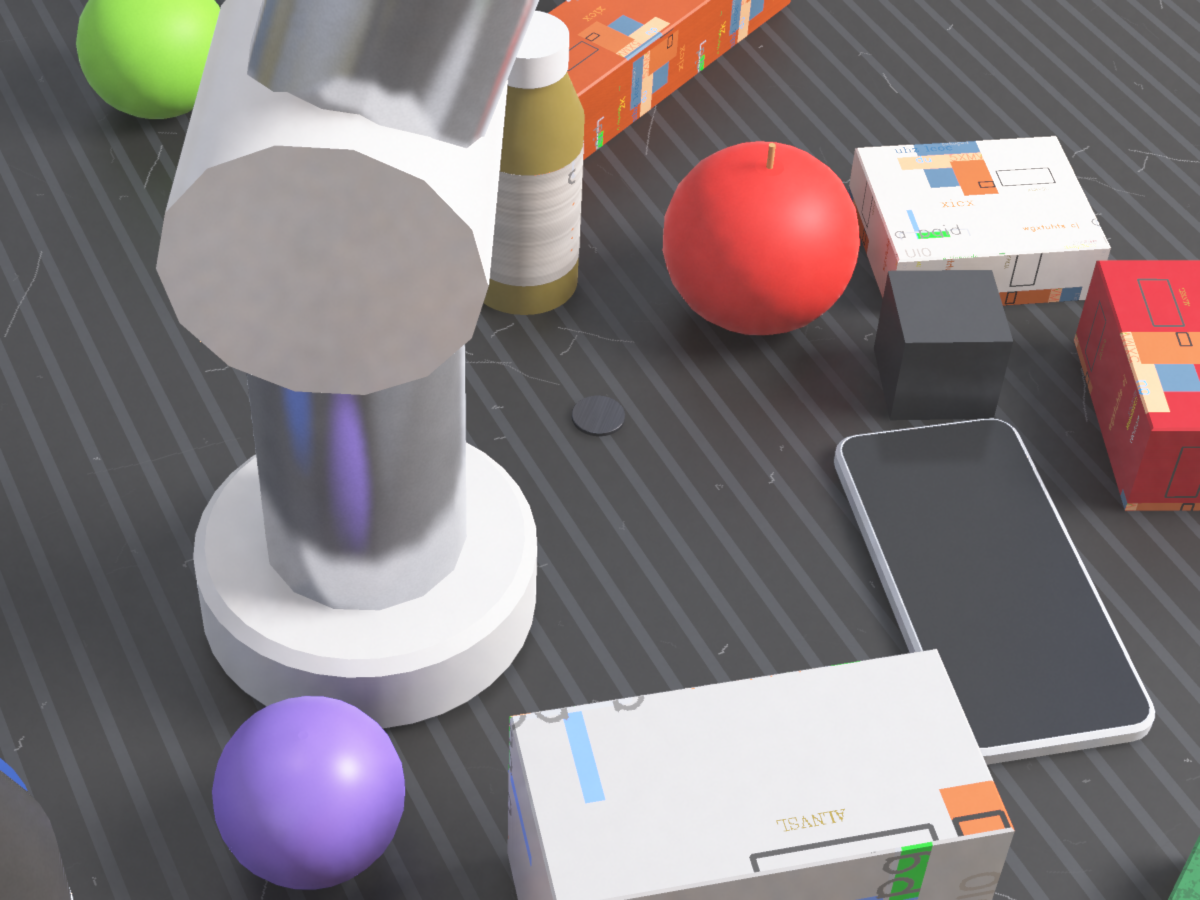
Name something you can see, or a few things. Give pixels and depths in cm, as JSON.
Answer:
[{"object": "phone", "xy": [993, 587], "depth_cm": 70.0}, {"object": "ball", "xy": [308, 792], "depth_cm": 57.8}]

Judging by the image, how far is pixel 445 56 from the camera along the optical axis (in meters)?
0.498

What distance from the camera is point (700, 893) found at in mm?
543

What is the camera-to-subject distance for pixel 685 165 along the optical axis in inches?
34.24

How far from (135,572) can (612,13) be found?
0.337 m

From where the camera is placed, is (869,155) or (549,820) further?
(869,155)

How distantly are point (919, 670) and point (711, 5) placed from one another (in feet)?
1.317

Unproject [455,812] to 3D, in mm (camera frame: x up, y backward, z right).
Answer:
(-113, -637, -45)

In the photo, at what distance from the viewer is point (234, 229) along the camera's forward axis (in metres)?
0.518

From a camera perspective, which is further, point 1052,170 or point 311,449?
point 1052,170

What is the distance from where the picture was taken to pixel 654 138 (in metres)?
0.882

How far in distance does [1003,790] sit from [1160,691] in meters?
0.072

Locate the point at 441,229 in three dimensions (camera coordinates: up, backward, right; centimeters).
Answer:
(5.6, -51.6, -4.0)

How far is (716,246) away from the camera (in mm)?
752

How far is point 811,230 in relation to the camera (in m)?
0.750

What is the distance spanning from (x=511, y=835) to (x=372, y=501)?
0.108 m

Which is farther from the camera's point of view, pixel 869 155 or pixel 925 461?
pixel 869 155

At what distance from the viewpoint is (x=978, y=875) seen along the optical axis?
569mm
